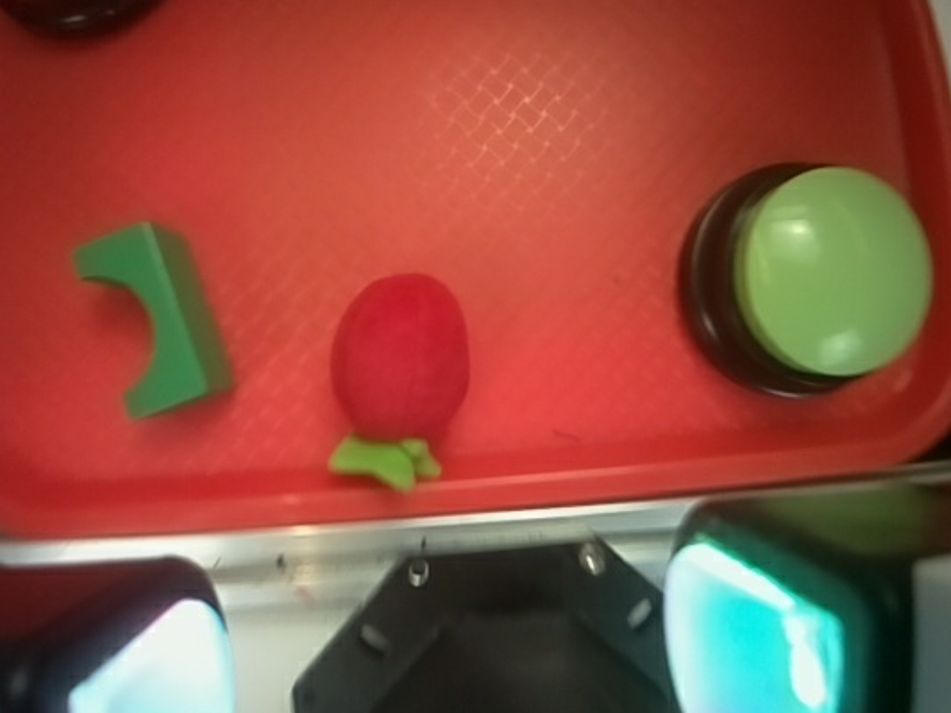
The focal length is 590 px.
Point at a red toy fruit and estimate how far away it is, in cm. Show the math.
Pixel: (403, 338)
Opposite edges: (398, 486), (401, 276)
Apparent size = √((401 - 398)² + (486 - 276)²) = 210 px
Physical size ≈ 6.6 cm
Depth = focal length × physical size / apparent size = 590 × 6.6 / 210 = 18.5 cm
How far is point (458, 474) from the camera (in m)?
0.209
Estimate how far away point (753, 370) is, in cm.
20.7
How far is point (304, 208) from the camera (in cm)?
21.5
